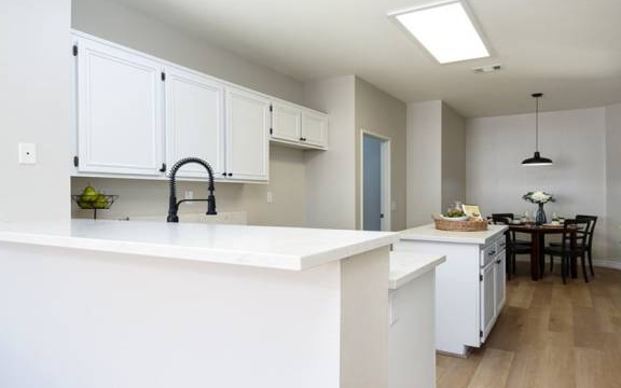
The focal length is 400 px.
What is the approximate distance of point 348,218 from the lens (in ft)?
15.4

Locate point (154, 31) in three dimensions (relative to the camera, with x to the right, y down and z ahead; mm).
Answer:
(-1235, -1298, 3339)

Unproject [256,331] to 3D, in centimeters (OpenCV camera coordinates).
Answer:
(-16, 43, 127)

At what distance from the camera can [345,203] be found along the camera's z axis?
472 centimetres

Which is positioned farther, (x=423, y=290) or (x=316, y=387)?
(x=423, y=290)

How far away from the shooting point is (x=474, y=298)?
2893 millimetres

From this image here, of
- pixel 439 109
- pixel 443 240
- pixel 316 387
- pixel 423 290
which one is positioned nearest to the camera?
pixel 316 387

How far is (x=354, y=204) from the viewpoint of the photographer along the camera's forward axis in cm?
468

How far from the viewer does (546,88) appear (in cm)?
532

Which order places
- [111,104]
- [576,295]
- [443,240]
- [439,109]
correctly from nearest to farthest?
[111,104], [443,240], [576,295], [439,109]

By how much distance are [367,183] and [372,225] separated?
0.58m

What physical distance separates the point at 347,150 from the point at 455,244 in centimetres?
206

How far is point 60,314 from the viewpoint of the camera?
1831 mm

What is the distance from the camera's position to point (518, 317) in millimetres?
3879

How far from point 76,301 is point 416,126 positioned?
5.39 m

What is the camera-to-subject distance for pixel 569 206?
6.79 m

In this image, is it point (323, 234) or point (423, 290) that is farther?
point (423, 290)

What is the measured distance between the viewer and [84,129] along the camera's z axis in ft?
7.85

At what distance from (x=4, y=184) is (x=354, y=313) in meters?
1.93

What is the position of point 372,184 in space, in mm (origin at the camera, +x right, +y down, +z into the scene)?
(861, -123, 5471)

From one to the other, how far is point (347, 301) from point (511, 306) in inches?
153

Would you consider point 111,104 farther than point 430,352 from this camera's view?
Yes

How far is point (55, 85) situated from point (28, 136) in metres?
0.32
